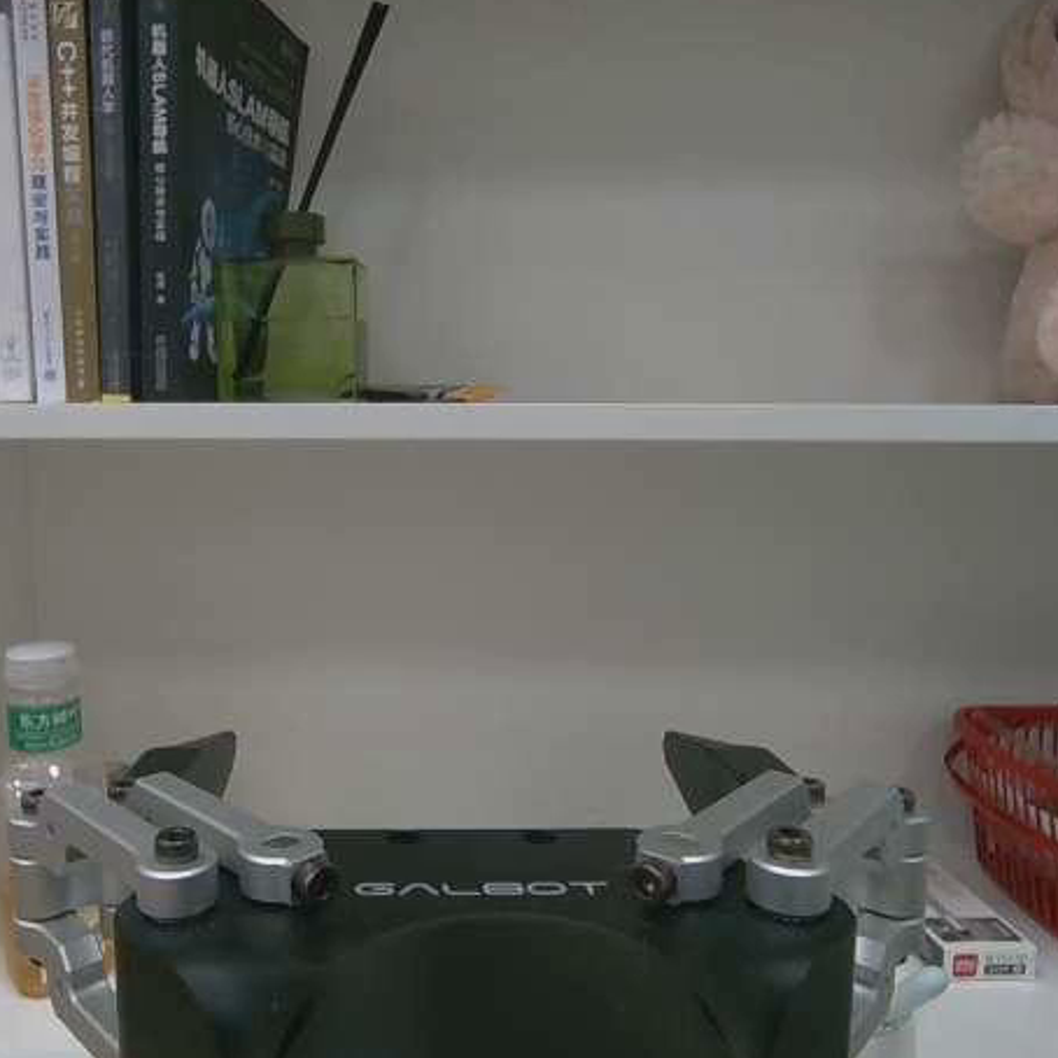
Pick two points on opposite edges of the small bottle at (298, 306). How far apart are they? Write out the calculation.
True size ≈ 9.4 cm
Endpoints: (215, 306), (364, 306)
Size in pixels = 364 − 215 = 149 px
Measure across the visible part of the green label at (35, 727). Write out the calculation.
True size ≈ 4.0 cm
Endpoints: (7, 730), (79, 724)
Size in pixels = √((79 − 7)² + (730 − 724)²) = 72 px
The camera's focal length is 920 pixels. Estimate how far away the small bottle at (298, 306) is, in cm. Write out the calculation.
Depth = focal length × true size / size in pixels = 920 × 9.4 / 149 = 58.0 cm
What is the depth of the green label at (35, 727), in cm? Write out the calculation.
Depth = focal length × true size / size in pixels = 920 × 4.0 / 72 = 51.1 cm
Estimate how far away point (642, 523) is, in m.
0.711
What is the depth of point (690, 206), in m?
0.675
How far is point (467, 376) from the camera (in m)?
0.702
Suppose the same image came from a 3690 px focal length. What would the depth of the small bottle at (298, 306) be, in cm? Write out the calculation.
Depth = focal length × true size / size in pixels = 3690 × 9.4 / 149 = 232.8 cm
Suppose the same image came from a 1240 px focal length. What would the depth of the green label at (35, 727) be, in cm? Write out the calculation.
Depth = focal length × true size / size in pixels = 1240 × 4.0 / 72 = 68.9 cm
